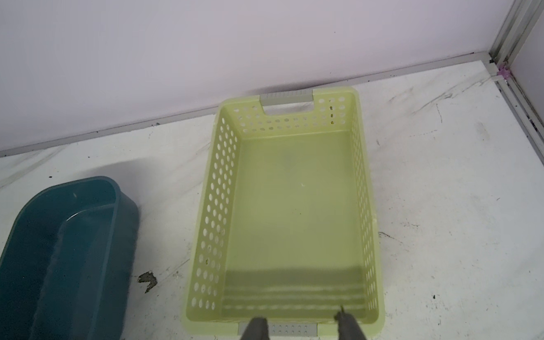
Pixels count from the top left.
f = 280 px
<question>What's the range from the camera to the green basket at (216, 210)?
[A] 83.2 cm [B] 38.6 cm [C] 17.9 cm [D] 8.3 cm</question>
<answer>[B]</answer>
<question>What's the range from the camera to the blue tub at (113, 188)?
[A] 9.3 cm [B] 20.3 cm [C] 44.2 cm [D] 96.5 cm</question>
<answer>[C]</answer>
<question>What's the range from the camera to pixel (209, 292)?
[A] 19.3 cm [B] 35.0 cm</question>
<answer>[B]</answer>
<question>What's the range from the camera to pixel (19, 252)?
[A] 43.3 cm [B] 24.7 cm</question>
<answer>[A]</answer>
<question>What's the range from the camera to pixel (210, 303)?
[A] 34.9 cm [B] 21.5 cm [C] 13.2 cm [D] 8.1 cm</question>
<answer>[A]</answer>
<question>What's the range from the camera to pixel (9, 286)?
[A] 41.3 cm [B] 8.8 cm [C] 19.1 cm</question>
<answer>[A]</answer>
